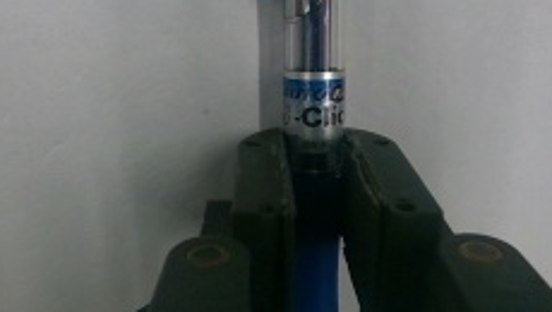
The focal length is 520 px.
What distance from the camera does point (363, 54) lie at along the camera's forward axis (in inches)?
4.25

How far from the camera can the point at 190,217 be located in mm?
106

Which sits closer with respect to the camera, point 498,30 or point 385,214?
point 385,214

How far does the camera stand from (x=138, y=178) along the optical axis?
0.10 m

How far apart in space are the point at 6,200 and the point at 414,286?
0.235 feet

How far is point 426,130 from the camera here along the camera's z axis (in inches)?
4.65

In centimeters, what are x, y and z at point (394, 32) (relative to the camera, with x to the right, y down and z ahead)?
(2.5, -2.6, 10.9)

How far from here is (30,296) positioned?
0.10 meters

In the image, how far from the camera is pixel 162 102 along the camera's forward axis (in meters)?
0.10

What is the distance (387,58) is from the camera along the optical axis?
0.11 metres

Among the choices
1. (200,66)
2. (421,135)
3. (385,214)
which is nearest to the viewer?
(385,214)

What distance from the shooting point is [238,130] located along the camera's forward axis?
104mm

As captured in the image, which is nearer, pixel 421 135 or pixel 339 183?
pixel 339 183

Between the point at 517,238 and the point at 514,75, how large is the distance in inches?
1.71

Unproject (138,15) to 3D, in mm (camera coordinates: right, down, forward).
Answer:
(-25, -25, 92)

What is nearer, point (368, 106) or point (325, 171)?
point (325, 171)

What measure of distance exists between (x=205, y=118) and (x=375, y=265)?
0.04 m

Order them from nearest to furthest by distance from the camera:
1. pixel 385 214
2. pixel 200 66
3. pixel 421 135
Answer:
pixel 385 214, pixel 200 66, pixel 421 135

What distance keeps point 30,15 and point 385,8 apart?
2.65 inches

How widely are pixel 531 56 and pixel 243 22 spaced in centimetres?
7.0

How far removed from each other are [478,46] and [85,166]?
0.286 ft

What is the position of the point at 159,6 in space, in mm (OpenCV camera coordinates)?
(-21, -27, 92)

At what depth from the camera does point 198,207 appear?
0.348 ft
